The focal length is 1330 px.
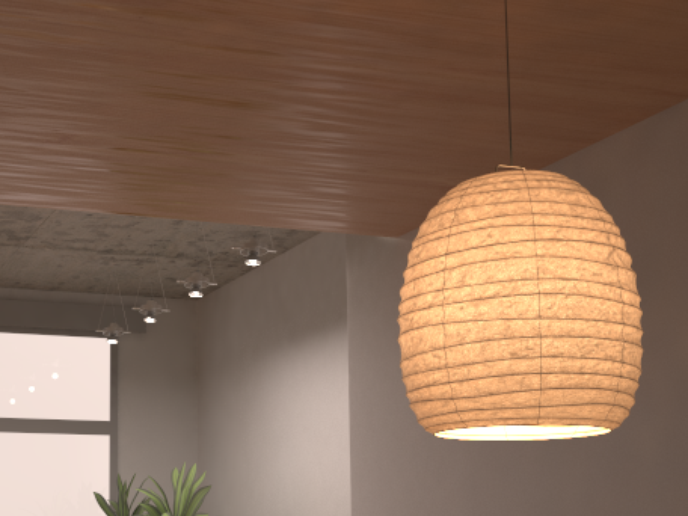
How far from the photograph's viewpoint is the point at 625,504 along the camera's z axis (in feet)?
12.8

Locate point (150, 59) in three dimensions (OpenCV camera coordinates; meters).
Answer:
(-0.49, -0.50, 3.38)

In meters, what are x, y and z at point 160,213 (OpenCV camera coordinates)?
(-0.67, -0.16, 4.85)

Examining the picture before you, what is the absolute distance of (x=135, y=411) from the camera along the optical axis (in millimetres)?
9267

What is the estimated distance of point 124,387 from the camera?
9273mm

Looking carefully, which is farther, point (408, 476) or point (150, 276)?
point (150, 276)

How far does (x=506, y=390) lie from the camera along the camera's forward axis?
216 centimetres

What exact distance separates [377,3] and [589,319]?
1.19 meters

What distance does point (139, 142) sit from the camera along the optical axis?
4032mm

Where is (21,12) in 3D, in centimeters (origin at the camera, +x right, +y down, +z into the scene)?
(-74, -56, 306)

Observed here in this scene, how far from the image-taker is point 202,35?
3244 mm

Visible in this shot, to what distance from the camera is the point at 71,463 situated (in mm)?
8979

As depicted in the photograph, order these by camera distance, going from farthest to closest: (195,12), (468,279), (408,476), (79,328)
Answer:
(79,328) > (408,476) > (195,12) > (468,279)

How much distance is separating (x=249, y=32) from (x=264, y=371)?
208 inches

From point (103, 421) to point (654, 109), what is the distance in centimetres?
601

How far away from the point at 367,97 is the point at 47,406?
19.2ft

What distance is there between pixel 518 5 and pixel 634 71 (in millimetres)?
584

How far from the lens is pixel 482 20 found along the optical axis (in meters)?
3.23

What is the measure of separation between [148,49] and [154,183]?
1.19 meters

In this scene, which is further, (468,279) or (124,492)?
(124,492)

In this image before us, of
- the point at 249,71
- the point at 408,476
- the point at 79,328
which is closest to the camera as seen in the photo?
the point at 249,71

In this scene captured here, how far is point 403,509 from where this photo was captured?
5096mm

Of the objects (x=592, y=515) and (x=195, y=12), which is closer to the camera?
(x=195, y=12)
